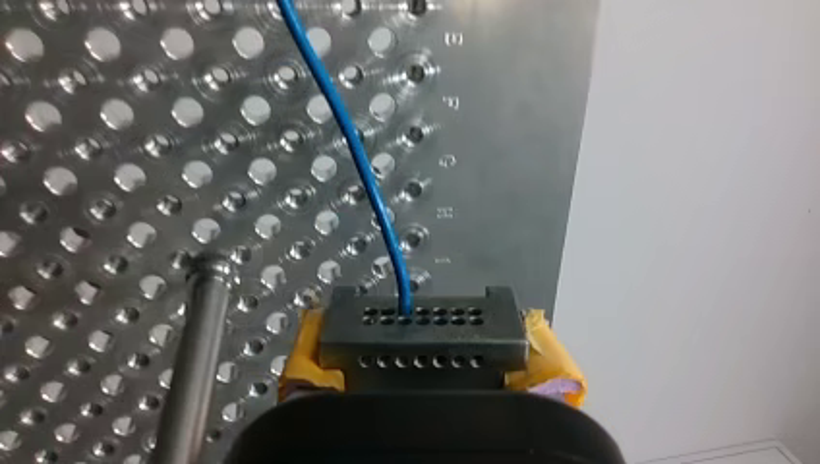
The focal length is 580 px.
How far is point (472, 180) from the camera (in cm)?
20.8
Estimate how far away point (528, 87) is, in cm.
19.7
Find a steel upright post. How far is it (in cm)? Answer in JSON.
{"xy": [198, 348], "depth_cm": 16.2}
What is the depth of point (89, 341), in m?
0.205
